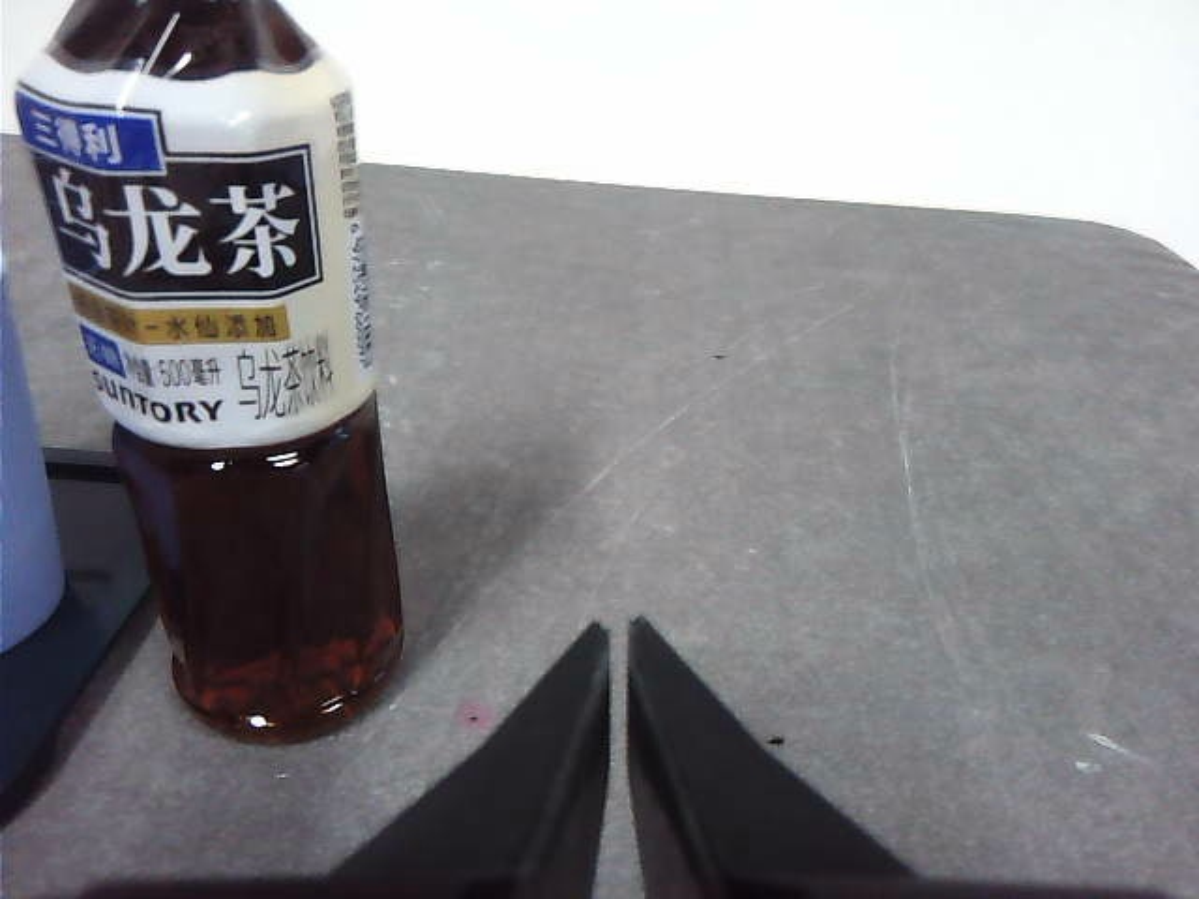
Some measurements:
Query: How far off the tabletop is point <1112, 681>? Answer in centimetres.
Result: 0 centimeters.
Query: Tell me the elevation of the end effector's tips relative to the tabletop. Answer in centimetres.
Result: 12 centimeters.
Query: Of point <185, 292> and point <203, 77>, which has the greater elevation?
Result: Point <203, 77>.
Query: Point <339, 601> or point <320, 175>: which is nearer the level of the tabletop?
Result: Point <339, 601>.
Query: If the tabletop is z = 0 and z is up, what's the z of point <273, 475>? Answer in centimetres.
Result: 9 centimeters.
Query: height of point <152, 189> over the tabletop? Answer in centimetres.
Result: 15 centimeters.
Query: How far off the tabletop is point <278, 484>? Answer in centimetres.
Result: 9 centimeters.
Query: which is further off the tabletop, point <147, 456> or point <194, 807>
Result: Point <147, 456>.
